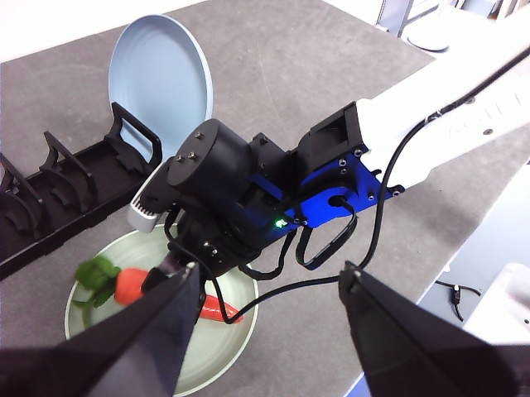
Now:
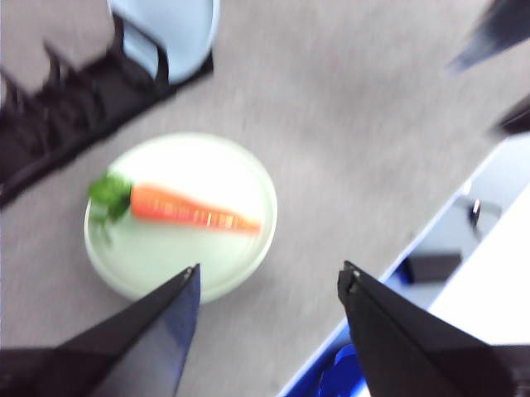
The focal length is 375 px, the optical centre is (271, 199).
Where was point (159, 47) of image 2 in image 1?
[153, 141]
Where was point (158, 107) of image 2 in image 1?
hidden
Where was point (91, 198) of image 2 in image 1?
[76, 284]
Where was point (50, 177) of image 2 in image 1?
[36, 260]
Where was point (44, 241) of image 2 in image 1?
[23, 327]
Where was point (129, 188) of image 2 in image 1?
[115, 273]
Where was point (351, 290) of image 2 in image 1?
on the gripper
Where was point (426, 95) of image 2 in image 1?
hidden
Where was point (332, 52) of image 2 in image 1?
hidden
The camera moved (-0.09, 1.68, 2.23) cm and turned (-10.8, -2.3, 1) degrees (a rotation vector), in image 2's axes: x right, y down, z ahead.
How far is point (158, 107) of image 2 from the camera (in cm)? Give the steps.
Same point in image 1: hidden, so can't triangulate
Depth by eye ≈ 50.2 cm
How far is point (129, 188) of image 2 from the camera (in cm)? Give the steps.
Same point in image 1: (115, 273)
Lens distortion: small
Without the rotation = (115, 273) rotated by (10.8, 2.3, -1) degrees = (136, 203)
Parallax in y = 203 - 188 = 15 px
Pixels from centre = 203 - 199 = 4 px
Depth = (focal length * move down - pixels from centre * move ahead) / parallax = (375 * 1.68 - 4 * 2.23) / 15 = (630 - 8.92) / 15 = 621.08 / 15 = 41.4 cm
